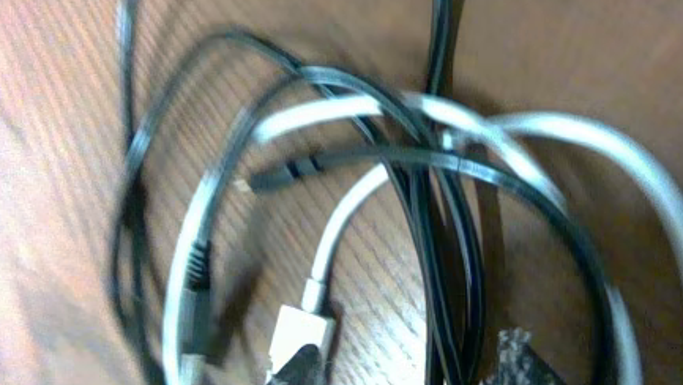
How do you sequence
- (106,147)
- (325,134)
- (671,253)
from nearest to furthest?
1. (671,253)
2. (325,134)
3. (106,147)

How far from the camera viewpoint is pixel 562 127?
0.10 meters

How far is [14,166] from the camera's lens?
0.23 metres

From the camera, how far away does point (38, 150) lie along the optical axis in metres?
0.22

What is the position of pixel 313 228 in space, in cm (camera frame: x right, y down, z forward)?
(-0.7, 0.9, 13.4)

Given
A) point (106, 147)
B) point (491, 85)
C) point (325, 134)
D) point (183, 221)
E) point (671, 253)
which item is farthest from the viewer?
point (106, 147)

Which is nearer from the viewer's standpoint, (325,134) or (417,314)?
(417,314)

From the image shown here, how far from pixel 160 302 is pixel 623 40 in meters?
0.15

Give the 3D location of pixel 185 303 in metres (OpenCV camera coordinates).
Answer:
(-0.045, 0.033, 0.154)

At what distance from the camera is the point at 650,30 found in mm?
90

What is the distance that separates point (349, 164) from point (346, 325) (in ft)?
0.13

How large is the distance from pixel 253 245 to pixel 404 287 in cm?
4.9

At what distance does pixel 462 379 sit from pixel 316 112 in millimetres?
76

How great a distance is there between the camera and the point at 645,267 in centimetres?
8.7

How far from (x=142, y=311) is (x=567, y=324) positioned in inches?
5.26

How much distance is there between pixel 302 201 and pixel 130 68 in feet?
0.31

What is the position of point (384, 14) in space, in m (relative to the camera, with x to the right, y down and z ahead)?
(0.011, -0.044, 0.127)

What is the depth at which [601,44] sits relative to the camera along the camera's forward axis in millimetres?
95

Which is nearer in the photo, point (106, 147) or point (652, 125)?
point (652, 125)

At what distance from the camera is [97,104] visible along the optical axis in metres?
0.20

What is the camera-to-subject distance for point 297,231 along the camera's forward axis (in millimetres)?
137

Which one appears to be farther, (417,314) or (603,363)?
(417,314)

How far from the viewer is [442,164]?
0.352 ft
